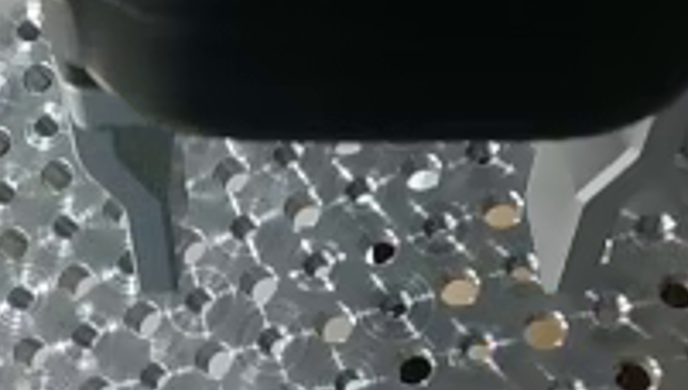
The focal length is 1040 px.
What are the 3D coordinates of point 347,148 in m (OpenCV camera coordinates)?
(0.001, -0.011, 0.243)

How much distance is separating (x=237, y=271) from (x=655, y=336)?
0.300ft

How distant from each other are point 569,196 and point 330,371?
86 millimetres

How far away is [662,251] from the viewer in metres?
0.223

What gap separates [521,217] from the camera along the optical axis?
23.1cm

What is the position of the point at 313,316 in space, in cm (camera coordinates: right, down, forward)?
(-0.7, 2.7, 23.1)

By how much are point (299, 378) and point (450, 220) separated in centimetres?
4.8

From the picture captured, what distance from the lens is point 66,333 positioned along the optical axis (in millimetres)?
240

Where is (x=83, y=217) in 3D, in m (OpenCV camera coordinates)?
(-0.063, 0.005, 0.249)

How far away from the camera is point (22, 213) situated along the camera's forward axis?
252 millimetres

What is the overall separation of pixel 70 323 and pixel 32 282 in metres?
0.015

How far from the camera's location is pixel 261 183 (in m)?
0.244

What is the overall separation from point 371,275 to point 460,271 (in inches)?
0.77

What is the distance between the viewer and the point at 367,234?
23.6 cm

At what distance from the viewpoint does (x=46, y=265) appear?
9.70 inches

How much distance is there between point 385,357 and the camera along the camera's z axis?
0.226 meters

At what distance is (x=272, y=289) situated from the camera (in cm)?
23.5

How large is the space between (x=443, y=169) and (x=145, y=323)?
77 mm
